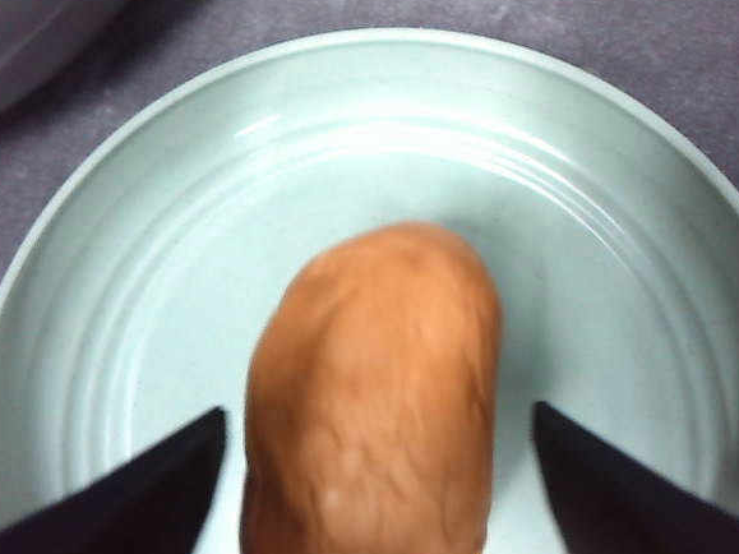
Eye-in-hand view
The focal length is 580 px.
the depth at the spot at pixel <180, 70>? No need to be exact. Tell me briefly. Answer: About 18 centimetres.
Not the pixel distance, the real one: how far is the spot at pixel <285, 282> from the spot at pixel <591, 153>? No need to be exact. Tell me briefly. Answer: ~9 centimetres
Let me know the depth of the spot at pixel <591, 153>. No need to be exact. Tell me briefly. Answer: It's 14 centimetres away.
How far into the scene is the spot at pixel <61, 345>, counting from the camera? No need to be exact. Tell me briefly. Answer: That's 16 centimetres.
Guess how far the spot at pixel <285, 282> is from the lens. No need to be exact. Tell me briefly. Answer: That's 16 centimetres.
